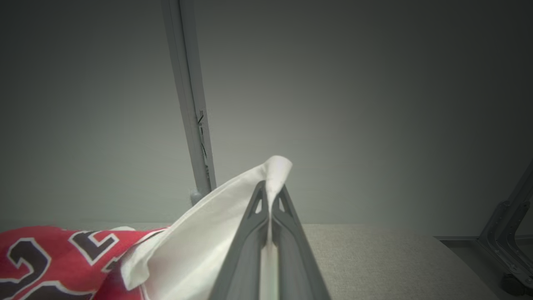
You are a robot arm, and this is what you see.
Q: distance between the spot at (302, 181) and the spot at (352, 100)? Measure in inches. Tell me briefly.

approx 10.5 inches

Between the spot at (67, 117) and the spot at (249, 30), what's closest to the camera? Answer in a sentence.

Pretty sure it's the spot at (249, 30).

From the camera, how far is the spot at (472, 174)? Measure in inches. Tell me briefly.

Somewhere near 23.4 inches.

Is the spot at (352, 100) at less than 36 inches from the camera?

yes

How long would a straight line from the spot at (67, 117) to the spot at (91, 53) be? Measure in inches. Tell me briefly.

Approximately 8.0 inches.

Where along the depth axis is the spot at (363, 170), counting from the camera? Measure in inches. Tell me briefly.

About 24.0 inches from the camera.

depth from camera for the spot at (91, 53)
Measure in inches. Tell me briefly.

Roughly 19.1 inches from the viewpoint.

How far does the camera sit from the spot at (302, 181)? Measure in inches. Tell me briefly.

25.1 inches from the camera.

